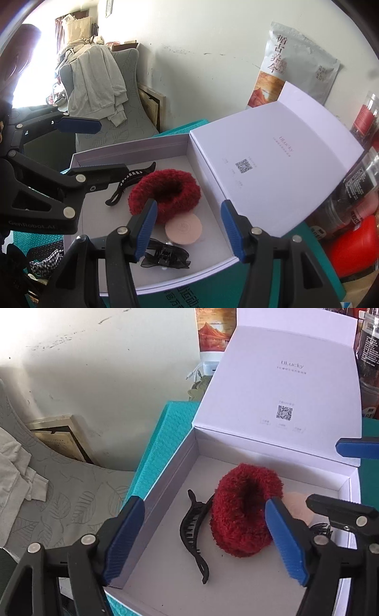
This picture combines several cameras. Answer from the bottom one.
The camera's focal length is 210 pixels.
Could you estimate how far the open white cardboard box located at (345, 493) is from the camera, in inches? 8.1
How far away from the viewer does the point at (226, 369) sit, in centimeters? 28.3
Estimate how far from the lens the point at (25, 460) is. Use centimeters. 54.9
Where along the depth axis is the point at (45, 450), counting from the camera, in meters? 0.640
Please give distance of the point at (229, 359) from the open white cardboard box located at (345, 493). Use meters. 0.256
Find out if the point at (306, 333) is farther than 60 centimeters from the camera No.
